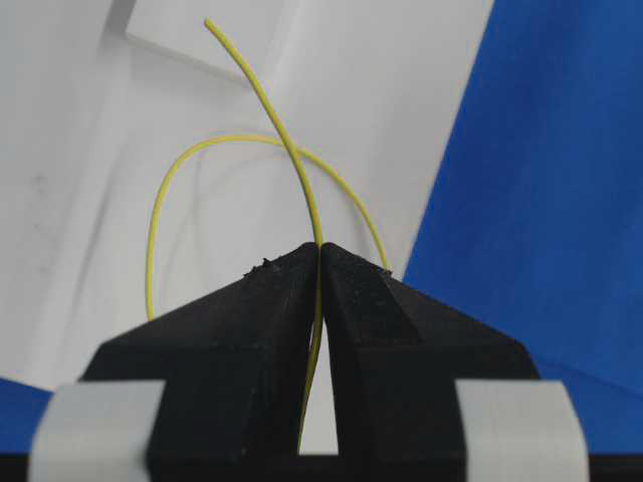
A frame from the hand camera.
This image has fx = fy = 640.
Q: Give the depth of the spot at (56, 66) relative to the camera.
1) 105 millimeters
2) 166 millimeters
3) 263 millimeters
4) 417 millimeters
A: 3
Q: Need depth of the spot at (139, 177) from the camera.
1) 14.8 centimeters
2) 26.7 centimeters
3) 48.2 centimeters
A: 2
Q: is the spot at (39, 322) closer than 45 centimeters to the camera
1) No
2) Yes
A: 2
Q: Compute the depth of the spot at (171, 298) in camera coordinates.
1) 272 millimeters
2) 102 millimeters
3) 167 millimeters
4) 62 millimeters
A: 1
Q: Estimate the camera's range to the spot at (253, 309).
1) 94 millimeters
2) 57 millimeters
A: 1
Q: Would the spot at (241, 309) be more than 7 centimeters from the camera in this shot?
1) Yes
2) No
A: 1
